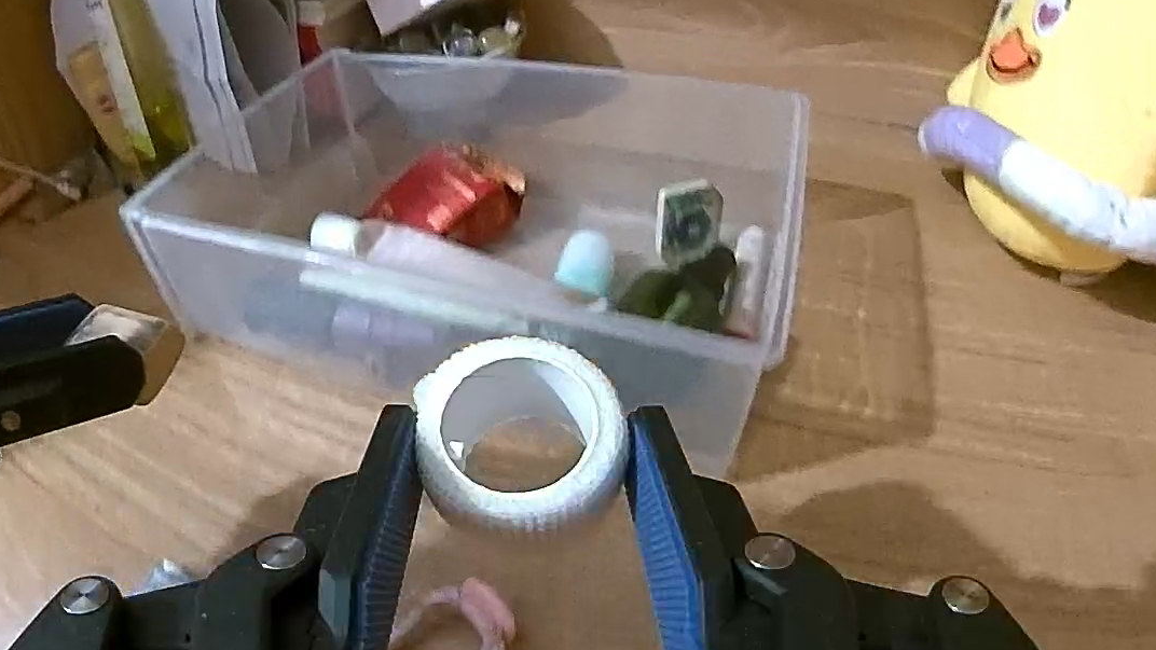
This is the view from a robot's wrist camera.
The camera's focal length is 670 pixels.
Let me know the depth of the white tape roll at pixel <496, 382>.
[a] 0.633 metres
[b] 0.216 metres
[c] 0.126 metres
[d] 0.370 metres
[c] 0.126 metres

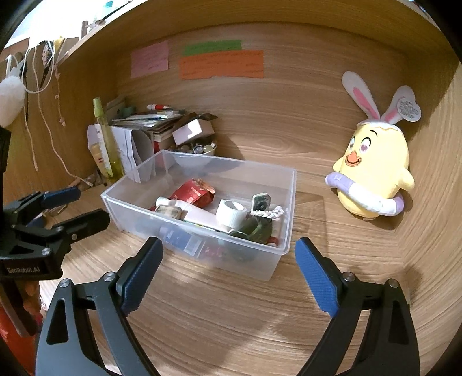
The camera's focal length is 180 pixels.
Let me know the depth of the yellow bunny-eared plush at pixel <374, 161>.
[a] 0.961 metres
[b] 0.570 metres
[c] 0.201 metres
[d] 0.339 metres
[c] 0.201 metres

